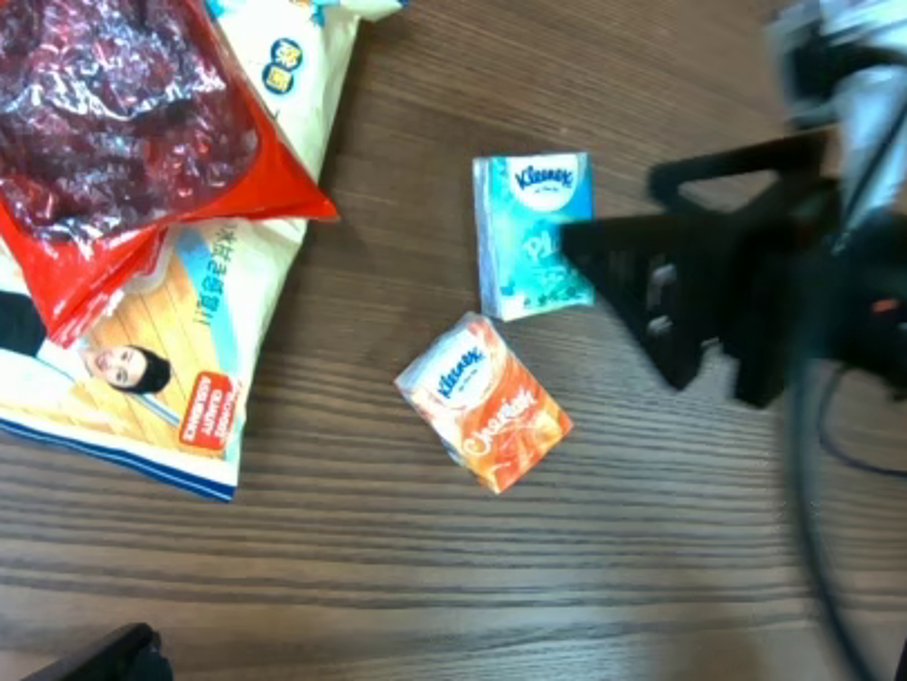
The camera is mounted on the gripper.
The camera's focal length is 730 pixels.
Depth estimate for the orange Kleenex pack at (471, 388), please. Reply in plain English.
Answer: Seen from the camera, the orange Kleenex pack at (471, 388) lies at a depth of 330 millimetres.
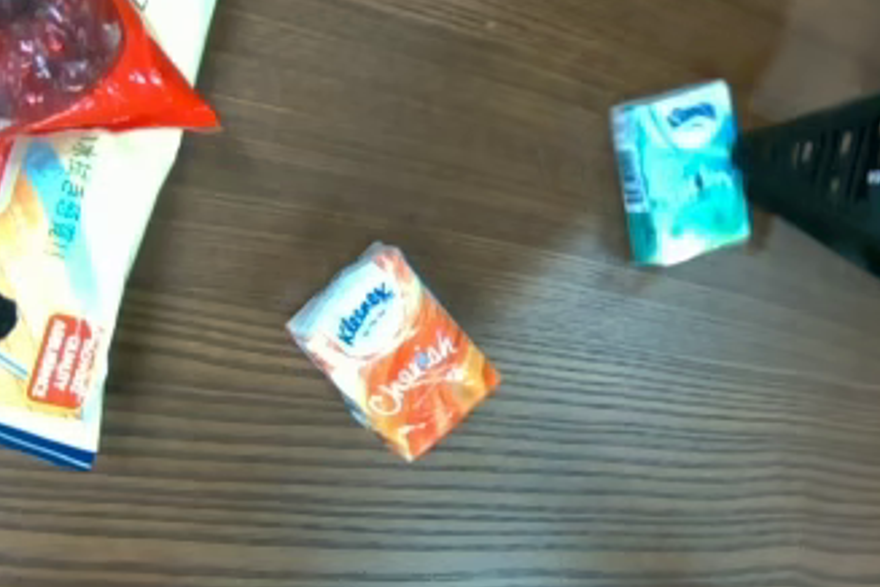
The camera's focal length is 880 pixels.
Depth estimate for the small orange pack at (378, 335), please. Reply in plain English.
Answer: Seen from the camera, the small orange pack at (378, 335) lies at a depth of 329 millimetres.
